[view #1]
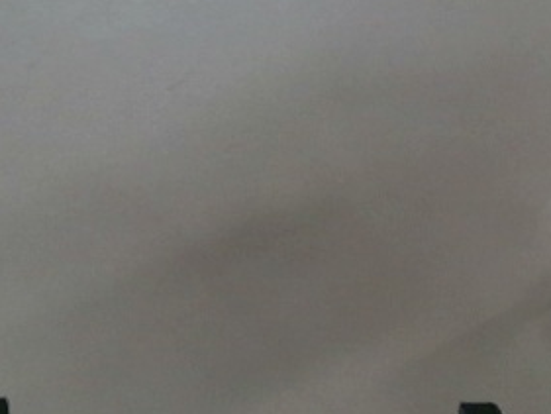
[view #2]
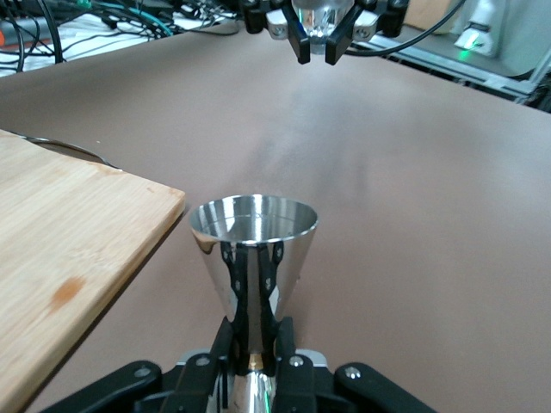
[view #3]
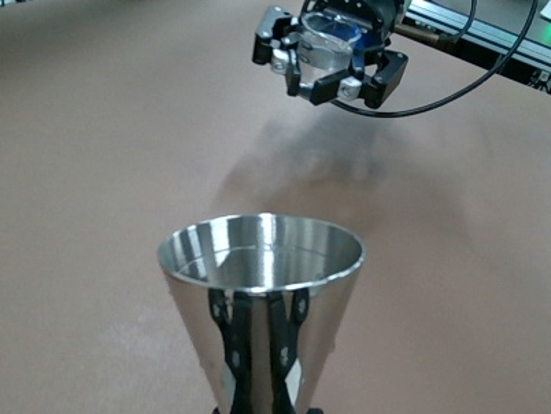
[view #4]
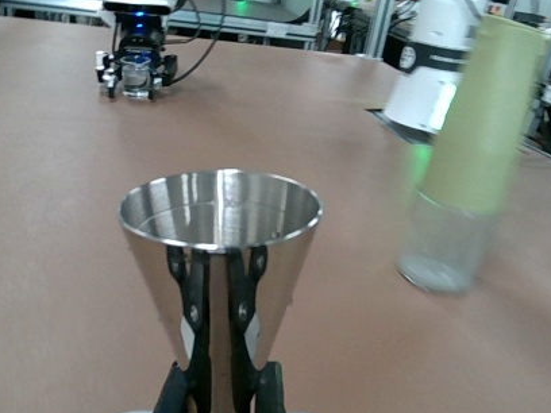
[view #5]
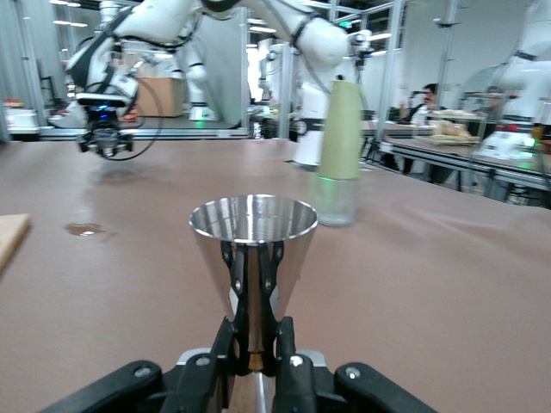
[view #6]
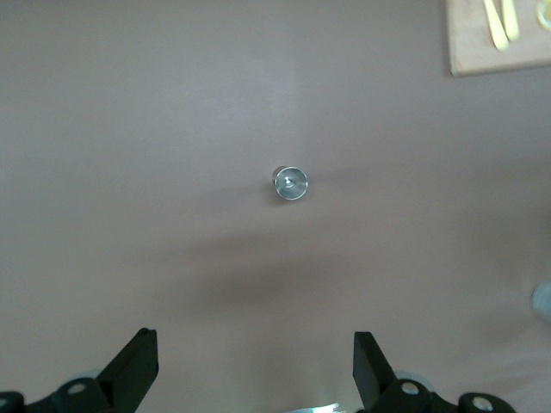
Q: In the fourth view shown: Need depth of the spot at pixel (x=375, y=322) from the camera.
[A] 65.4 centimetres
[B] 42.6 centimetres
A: B
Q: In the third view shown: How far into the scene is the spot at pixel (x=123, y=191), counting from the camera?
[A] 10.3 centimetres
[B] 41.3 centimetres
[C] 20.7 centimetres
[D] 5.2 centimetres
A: B
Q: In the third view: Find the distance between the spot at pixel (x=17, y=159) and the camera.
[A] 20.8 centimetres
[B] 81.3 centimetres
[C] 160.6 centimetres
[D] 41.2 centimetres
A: D
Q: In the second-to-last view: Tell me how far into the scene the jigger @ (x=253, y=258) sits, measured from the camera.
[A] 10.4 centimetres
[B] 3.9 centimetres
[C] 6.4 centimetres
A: A
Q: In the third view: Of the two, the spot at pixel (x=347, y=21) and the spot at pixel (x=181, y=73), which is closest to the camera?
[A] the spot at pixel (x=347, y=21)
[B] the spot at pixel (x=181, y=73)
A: A
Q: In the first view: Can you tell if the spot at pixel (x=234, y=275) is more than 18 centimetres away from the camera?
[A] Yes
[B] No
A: A
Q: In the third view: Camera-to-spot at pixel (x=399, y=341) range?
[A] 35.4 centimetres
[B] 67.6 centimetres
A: A
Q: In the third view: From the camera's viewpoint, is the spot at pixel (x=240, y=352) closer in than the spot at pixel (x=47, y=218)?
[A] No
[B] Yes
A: B
